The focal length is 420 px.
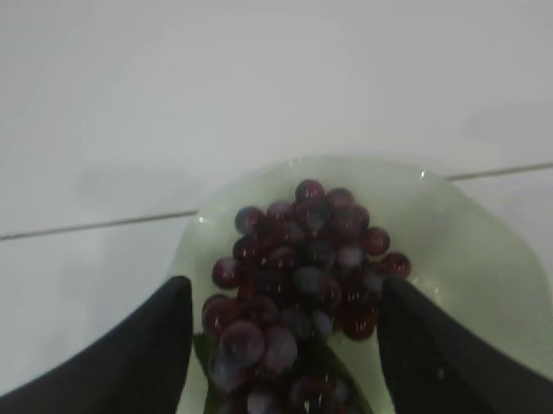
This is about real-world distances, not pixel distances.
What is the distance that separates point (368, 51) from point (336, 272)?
0.223 meters

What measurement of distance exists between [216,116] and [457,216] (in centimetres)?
20.4

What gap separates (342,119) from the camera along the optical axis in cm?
34.5

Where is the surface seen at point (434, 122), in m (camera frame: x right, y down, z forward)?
(0.124, -0.055, 0.336)

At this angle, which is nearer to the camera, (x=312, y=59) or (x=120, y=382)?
(x=120, y=382)

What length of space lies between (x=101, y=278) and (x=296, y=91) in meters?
0.212

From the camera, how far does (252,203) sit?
0.257m

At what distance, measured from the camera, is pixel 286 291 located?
21.0 centimetres

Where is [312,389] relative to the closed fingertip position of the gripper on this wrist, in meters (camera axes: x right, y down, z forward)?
(0.013, 0.052, 0.062)

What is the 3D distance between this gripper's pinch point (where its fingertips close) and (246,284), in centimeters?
9.6

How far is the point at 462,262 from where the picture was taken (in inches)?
10.16

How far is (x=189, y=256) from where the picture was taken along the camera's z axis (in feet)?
0.791

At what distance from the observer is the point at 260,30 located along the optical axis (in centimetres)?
40.2

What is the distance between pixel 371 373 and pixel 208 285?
11.0 centimetres

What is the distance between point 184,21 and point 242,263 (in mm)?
286

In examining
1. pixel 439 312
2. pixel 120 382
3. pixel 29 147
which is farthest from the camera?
pixel 29 147

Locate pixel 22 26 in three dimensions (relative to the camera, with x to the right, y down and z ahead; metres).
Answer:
(-0.257, -0.169, 0.435)

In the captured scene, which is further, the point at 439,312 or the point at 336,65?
the point at 336,65

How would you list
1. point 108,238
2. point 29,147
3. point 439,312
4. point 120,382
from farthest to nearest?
point 29,147
point 108,238
point 439,312
point 120,382

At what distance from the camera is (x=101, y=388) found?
0.068m

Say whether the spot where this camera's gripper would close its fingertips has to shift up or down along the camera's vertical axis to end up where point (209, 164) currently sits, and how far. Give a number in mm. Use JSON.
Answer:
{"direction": "up", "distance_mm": 54}

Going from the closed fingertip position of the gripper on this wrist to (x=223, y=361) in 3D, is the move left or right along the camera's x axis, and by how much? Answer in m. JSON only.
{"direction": "left", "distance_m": 0.024}

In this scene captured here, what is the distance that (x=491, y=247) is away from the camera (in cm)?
24.7

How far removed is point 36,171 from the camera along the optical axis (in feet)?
1.138

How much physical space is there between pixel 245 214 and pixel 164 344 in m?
0.155

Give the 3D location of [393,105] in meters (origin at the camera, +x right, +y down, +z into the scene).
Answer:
(0.095, -0.071, 0.347)

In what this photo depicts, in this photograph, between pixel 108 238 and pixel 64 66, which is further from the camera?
pixel 64 66
